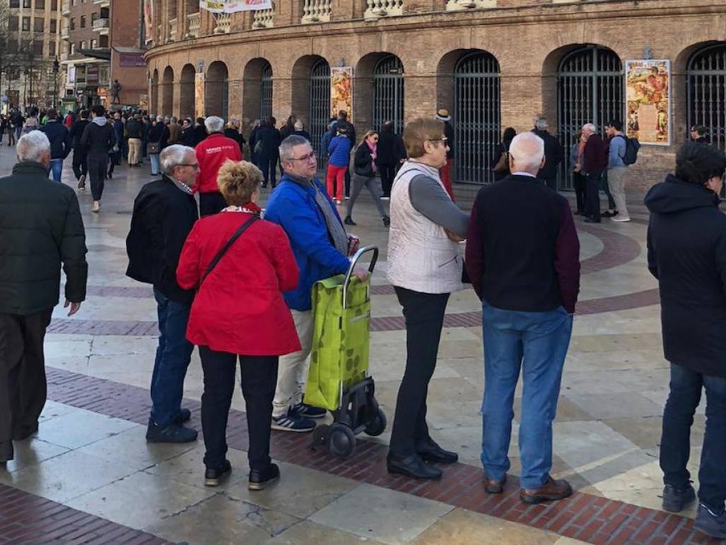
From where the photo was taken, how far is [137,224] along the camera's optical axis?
238 inches

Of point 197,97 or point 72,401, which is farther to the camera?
point 197,97

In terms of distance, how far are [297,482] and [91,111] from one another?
17519 mm

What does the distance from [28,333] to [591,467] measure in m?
3.63

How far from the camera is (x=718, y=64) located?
20927 mm

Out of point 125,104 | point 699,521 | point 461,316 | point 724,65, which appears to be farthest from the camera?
point 125,104

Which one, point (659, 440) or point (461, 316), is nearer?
point (659, 440)

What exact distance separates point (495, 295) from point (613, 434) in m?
1.81

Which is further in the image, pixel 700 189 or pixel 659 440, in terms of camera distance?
pixel 659 440

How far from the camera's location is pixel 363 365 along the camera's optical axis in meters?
5.97

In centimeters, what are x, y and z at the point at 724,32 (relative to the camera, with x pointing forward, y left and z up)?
(2008, -782, 517)

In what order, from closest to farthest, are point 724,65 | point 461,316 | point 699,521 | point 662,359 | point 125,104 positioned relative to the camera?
1. point 699,521
2. point 662,359
3. point 461,316
4. point 724,65
5. point 125,104

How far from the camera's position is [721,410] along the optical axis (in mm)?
4783

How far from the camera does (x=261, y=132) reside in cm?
2285

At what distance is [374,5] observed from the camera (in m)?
26.6

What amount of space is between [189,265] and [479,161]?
65.7 feet

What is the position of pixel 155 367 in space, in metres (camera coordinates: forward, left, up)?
(6.28, 1.42, -0.65)

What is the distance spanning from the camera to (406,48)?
25.5 metres

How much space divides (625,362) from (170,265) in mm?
4271

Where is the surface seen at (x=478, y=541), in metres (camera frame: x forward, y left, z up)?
(4.60, -0.57, -1.34)

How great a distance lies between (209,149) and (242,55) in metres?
23.3

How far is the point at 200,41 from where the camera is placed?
33.9 m

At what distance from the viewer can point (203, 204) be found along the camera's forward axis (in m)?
9.28
